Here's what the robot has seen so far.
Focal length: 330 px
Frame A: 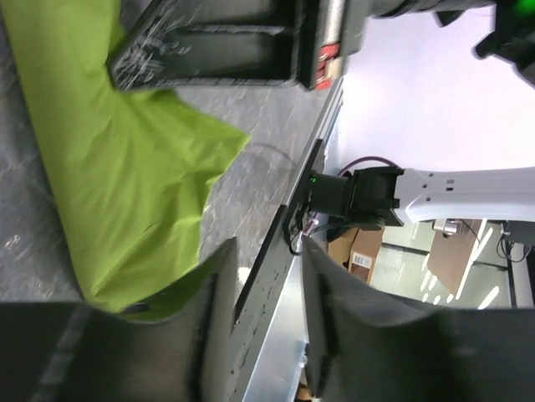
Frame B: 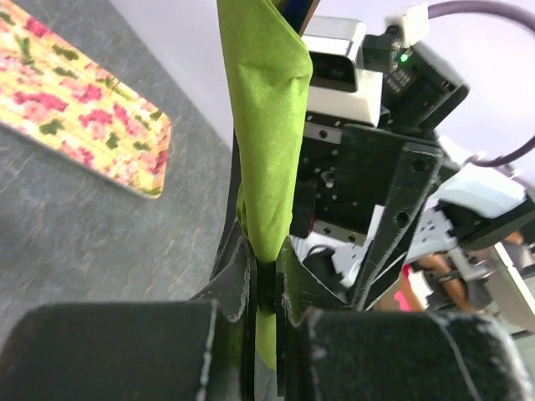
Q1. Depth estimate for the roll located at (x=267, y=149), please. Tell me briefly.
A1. 9.8 cm.

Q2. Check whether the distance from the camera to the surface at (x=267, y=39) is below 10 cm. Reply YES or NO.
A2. YES

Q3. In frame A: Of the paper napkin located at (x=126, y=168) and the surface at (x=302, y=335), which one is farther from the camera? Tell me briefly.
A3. The surface at (x=302, y=335) is further.

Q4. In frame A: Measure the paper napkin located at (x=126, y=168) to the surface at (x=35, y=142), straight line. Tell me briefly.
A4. It comes to 4.6 cm.

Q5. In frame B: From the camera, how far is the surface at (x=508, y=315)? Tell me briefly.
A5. Looks like 104.2 cm.

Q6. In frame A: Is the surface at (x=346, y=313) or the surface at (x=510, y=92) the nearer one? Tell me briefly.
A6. The surface at (x=346, y=313).

